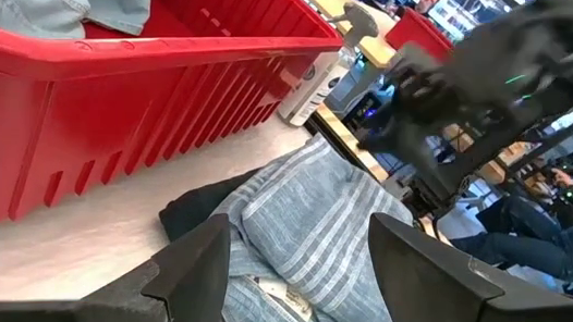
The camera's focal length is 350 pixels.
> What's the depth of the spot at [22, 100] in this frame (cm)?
about 20.5 cm
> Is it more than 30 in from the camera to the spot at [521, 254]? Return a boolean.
true
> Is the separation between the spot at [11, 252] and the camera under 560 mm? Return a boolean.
true
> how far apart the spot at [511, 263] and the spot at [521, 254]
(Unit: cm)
about 11.0 cm
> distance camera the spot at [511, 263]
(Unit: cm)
about 215.0 cm
